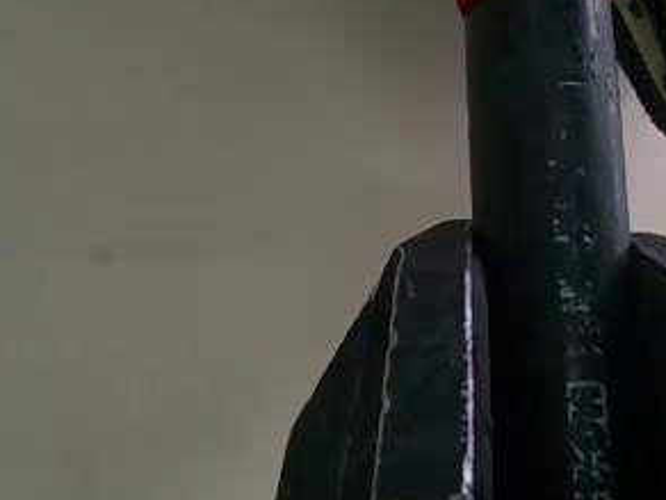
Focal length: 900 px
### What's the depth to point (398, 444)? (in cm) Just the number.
6.2

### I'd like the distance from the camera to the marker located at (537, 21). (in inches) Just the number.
3.7

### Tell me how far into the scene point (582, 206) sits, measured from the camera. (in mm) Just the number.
84

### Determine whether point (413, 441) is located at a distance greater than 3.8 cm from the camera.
Yes

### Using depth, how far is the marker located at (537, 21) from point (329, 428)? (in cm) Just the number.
5.0

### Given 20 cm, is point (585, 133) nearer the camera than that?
Yes

